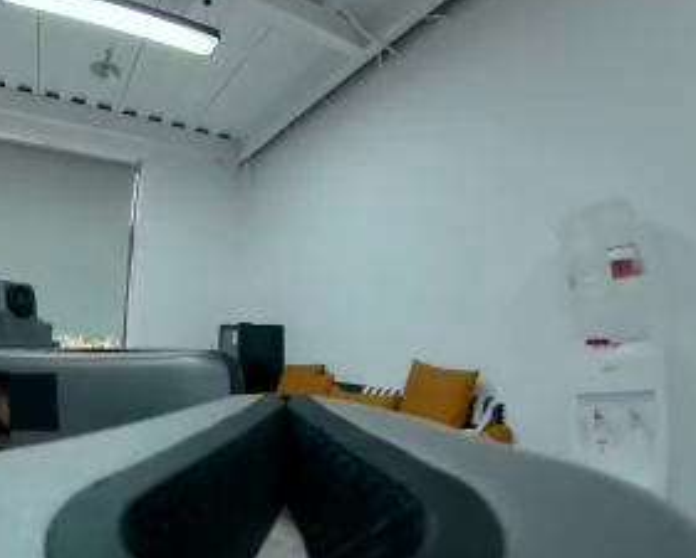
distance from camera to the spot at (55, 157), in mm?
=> 2502 mm.
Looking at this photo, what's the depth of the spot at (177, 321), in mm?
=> 3068 mm.
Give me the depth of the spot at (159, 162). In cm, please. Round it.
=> 305 cm.
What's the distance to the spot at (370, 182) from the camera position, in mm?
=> 2340 mm.
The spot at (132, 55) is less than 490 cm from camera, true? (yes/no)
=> Yes.
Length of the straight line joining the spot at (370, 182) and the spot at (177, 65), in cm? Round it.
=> 170 cm.
